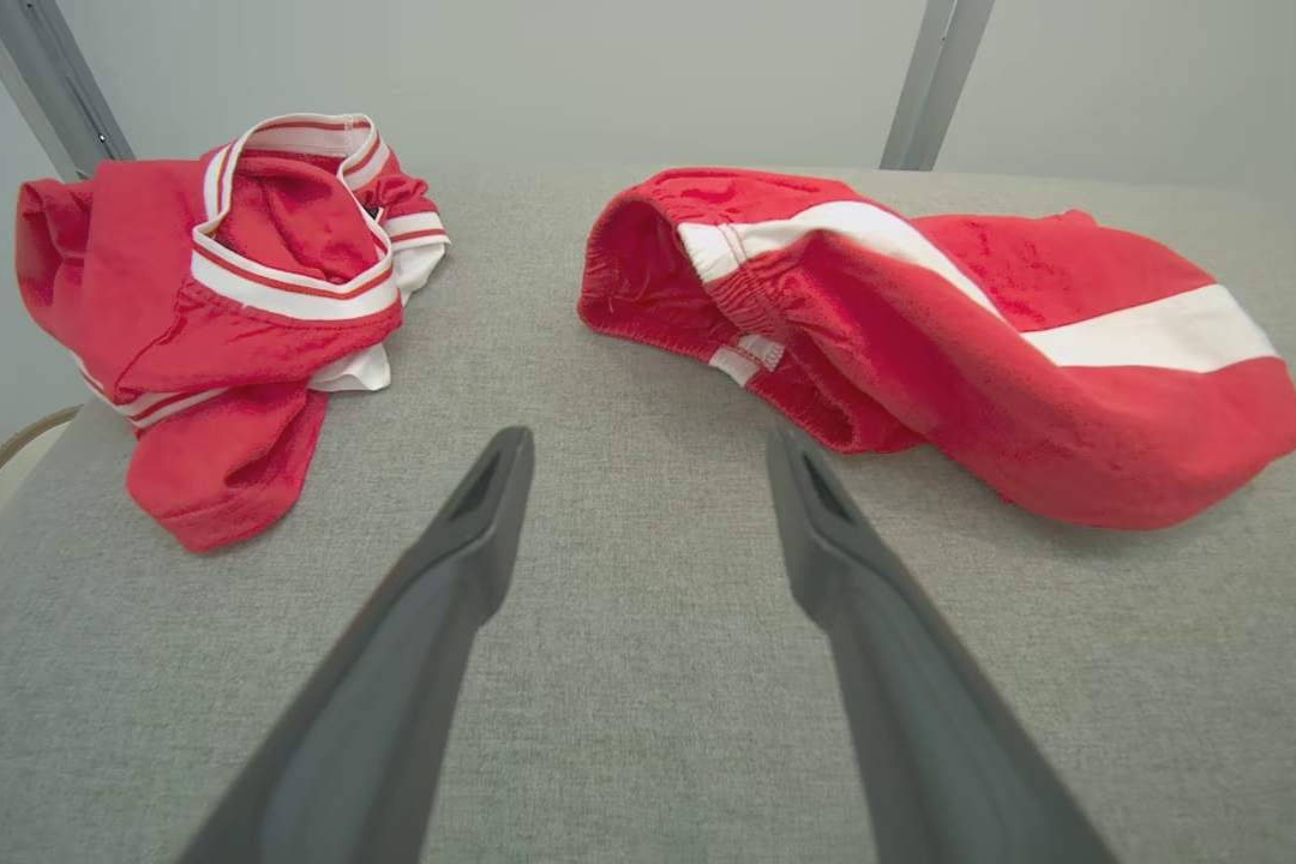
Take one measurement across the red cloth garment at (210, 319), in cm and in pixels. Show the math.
Real span ≈ 17.8 cm
Edges: (90, 387), (427, 198)
Span in the image = √((427 - 90)² + (387 - 198)²) = 386 px
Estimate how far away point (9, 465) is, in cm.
51.2
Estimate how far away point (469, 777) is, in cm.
17.7
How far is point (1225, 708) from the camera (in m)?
0.188
